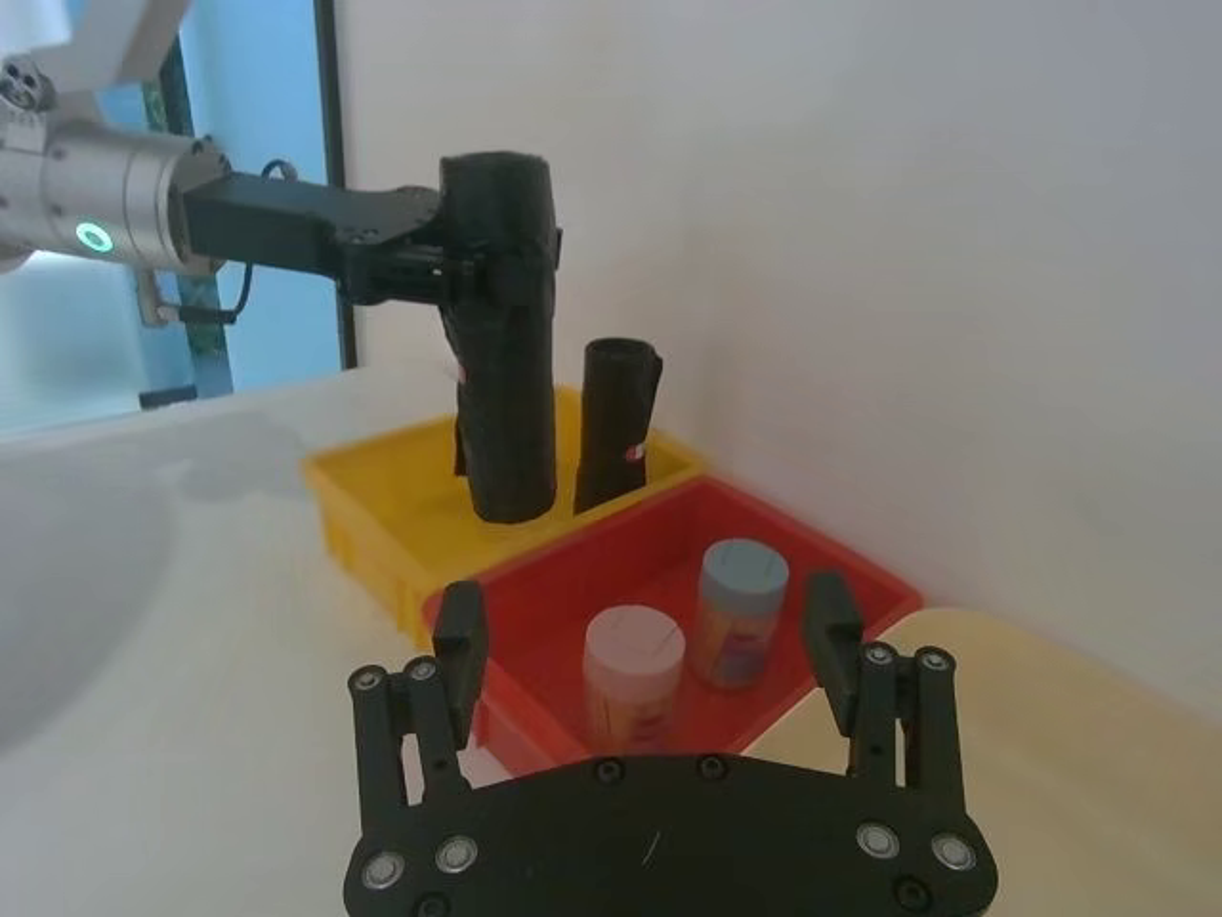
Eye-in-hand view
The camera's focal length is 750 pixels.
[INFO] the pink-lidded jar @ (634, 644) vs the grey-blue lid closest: the pink-lidded jar
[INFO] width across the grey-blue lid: 4.8 cm
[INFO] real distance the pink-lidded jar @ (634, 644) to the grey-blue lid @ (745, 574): 9.1 cm
